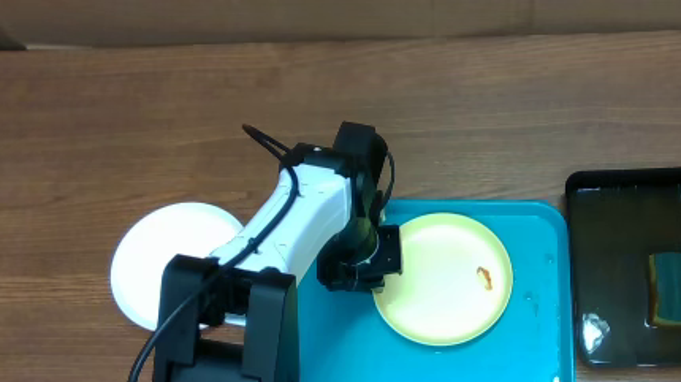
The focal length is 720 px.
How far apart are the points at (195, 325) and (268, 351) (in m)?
0.06
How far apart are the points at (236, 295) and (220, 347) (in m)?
0.04
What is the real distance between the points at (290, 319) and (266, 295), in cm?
2.7
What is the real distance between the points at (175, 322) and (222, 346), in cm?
4.0
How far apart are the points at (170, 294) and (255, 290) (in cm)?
6.3
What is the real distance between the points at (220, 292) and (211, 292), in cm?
0.8
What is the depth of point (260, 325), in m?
0.51
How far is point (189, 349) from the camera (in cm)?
51.9
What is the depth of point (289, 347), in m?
0.53
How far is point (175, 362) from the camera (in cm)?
53.0
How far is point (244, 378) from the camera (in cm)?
52.1
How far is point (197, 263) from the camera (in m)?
0.52
